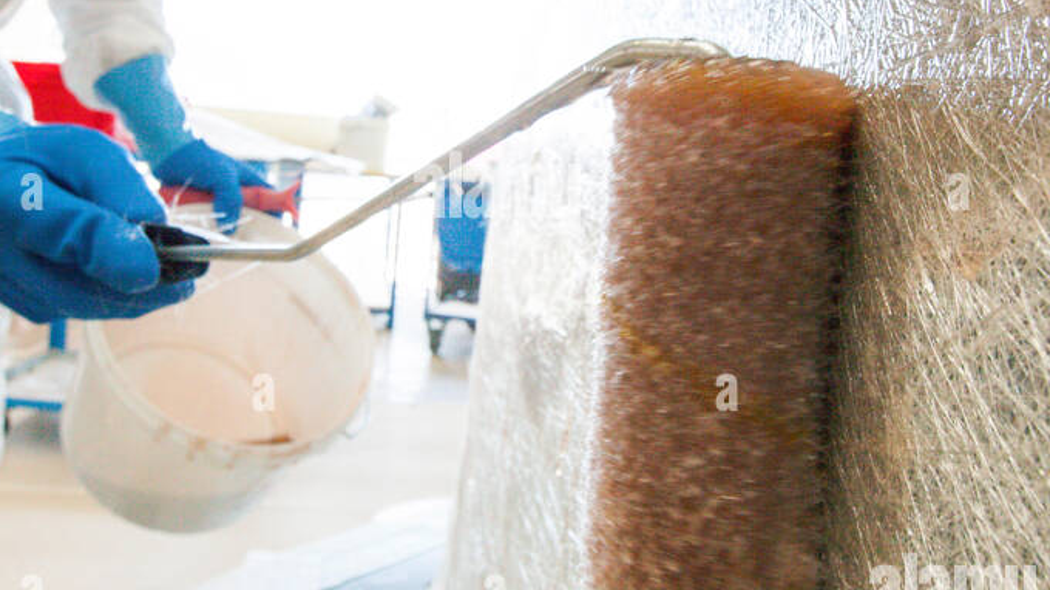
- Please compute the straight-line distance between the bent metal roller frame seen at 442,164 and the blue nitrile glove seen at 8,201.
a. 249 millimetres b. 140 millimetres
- a
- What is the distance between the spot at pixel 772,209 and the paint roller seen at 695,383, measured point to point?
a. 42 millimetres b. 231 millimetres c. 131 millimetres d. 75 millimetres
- d
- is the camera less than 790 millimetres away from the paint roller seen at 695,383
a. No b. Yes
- b
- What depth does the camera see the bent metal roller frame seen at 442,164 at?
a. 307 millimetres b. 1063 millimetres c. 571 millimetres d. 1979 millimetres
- c
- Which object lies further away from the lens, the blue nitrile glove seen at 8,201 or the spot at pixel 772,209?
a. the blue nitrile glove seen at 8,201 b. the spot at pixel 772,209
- a
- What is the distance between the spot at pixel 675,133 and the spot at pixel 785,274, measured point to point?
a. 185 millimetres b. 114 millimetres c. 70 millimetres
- c
